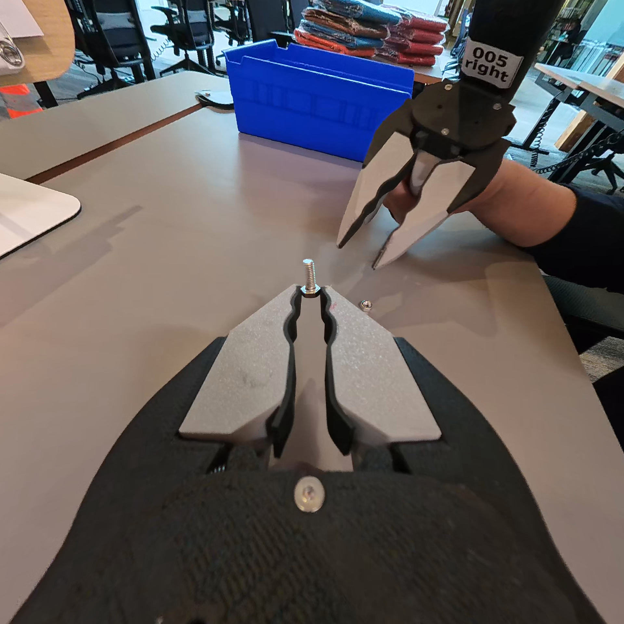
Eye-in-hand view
The camera is separated from the grey table at (169, 270) by 24 cm.
Seen from the camera, the silver bolt at (308, 275) lies at a depth of 13 cm.
Seen from the camera, of the spot at pixel (221, 323) and the spot at pixel (374, 225) the further one is the spot at pixel (374, 225).
Between the spot at pixel (14, 138) and the spot at pixel (15, 312), the nearer to the camera turns out to be the spot at pixel (15, 312).
The spot at pixel (531, 149) sits 310 cm from the camera.
Relative to the camera, the spot at pixel (580, 179) sits at a depth of 271 cm.
The z-distance from the camera to the spot at pixel (397, 177) is 21 cm.
